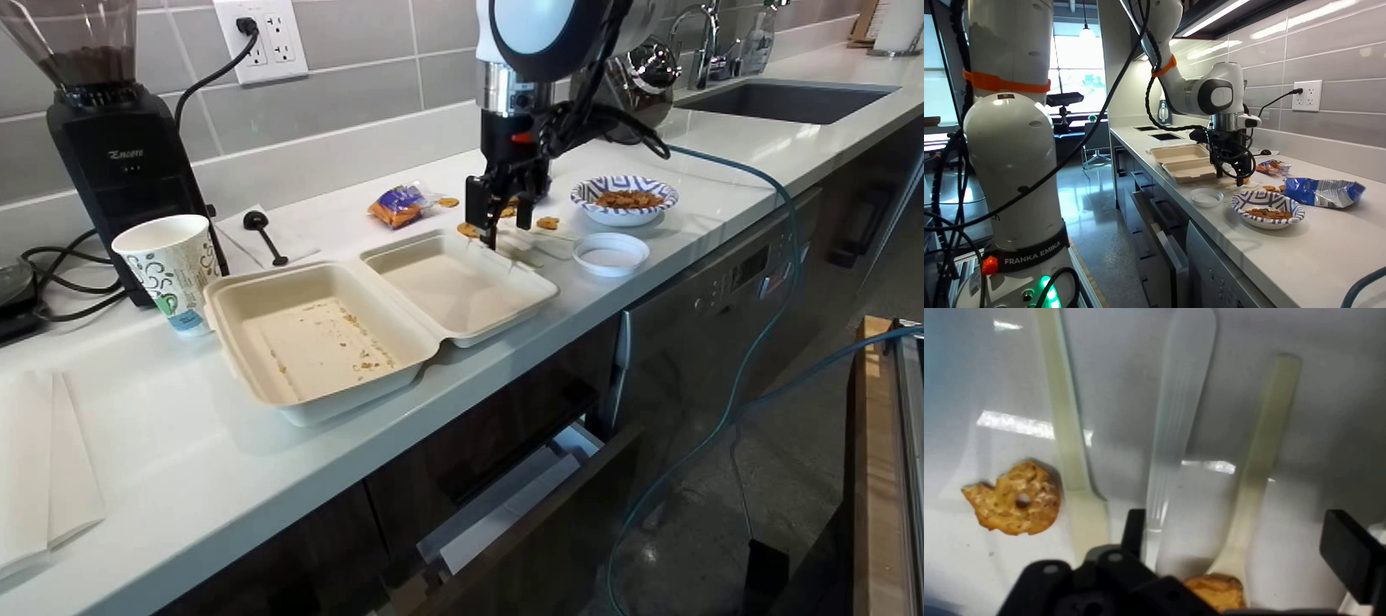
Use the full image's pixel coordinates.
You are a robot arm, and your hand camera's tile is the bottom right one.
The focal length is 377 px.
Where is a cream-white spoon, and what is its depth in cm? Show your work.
Location: (1243, 515)
Endpoints: (1230, 575), (1279, 356)
Size in pixels = √((1279 − 1230)² + (575 − 356)²) = 224 px
Physical size ≈ 10.2 cm
Depth = focal length × physical size ÷ size in pixels = 377 × 10.2 ÷ 224 = 17.2 cm
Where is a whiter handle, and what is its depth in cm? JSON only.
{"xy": [1181, 407], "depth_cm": 15.1}
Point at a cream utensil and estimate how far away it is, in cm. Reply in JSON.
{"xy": [1069, 432], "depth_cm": 15.4}
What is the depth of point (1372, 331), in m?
0.140
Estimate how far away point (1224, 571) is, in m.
0.184
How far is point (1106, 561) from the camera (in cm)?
11.5
